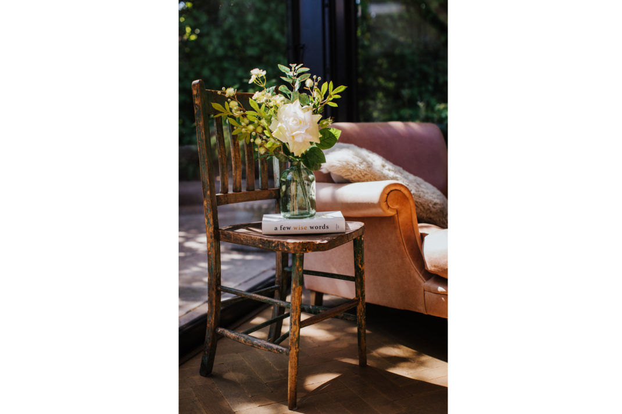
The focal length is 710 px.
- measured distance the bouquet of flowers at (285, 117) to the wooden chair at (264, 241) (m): 0.30
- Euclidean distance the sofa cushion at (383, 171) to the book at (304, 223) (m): 0.57
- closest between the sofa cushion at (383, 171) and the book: book
